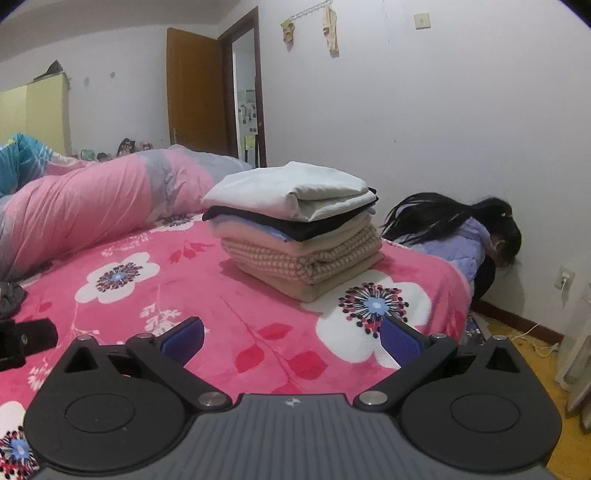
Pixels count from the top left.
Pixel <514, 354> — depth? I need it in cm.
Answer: Around 6.5 cm.
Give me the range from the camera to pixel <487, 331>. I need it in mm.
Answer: 974 mm, roughly.
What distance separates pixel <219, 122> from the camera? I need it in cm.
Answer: Its depth is about 232.5 cm.
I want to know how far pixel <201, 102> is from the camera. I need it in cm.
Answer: I'd say 209.2 cm.
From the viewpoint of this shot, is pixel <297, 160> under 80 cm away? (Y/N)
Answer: N
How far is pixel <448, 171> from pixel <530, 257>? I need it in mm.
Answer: They're about 517 mm apart.
